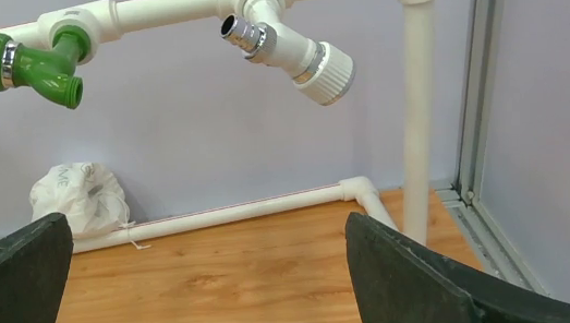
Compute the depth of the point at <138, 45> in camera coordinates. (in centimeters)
64.5 centimeters from the camera.
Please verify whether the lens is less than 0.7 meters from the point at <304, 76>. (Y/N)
Y
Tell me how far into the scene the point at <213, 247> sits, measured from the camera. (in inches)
I'd estimate 27.2 inches.
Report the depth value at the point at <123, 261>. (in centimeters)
It's 67.7 centimeters away.
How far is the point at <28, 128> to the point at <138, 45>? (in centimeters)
roughly 23.0 centimeters
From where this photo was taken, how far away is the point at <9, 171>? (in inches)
Roughly 28.3 inches.
